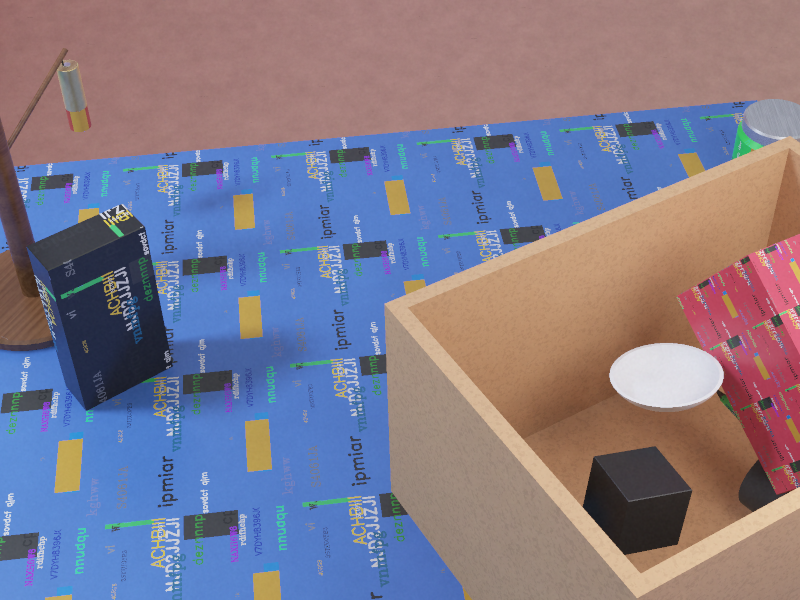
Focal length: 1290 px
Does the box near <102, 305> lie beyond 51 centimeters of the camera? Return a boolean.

true

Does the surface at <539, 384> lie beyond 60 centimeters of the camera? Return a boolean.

true

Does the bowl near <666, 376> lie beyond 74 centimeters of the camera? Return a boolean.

true

